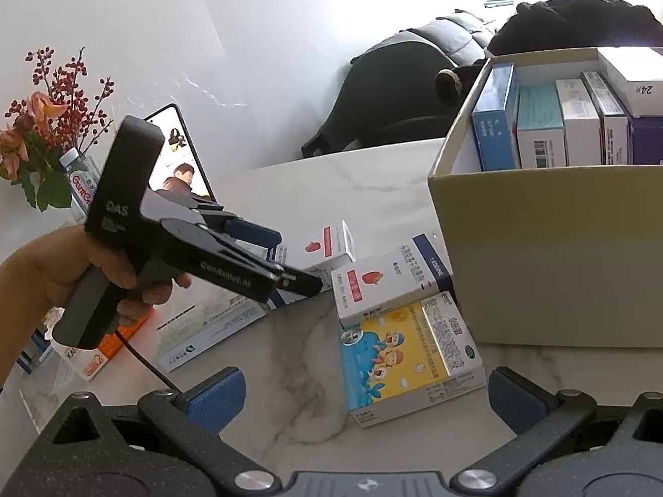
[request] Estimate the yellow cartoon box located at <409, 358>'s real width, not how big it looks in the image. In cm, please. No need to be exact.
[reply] ~8 centimeters
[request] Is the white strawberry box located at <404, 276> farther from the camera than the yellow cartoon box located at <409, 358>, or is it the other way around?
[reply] the white strawberry box
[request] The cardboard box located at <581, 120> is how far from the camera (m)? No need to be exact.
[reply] ~0.24 meters
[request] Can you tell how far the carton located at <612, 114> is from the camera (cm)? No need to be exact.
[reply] ~22 centimeters
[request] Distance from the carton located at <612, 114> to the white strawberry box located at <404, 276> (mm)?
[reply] ~202 millimeters
